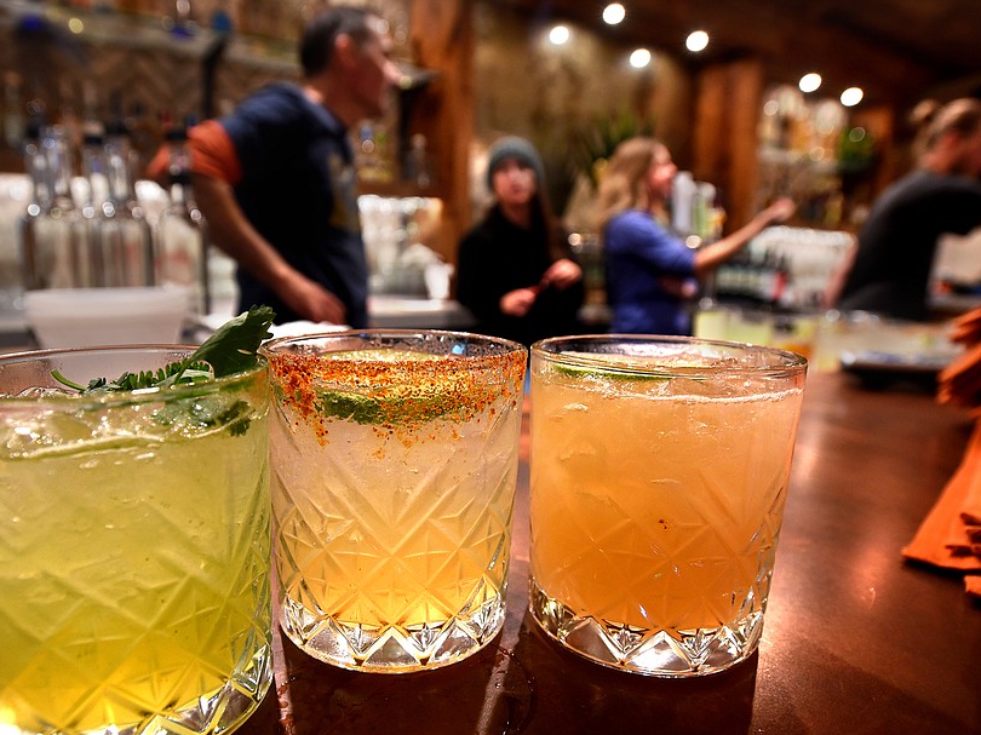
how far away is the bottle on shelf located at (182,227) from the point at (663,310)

about 69.5 cm

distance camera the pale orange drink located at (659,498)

about 25.8 cm

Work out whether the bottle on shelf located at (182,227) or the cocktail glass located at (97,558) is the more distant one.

the bottle on shelf

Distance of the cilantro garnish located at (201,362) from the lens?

about 24.3 cm

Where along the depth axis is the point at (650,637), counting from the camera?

about 25.8 cm

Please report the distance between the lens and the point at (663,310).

about 127.8 cm

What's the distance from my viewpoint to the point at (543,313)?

about 127.5 cm

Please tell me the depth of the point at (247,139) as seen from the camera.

about 84.9 cm

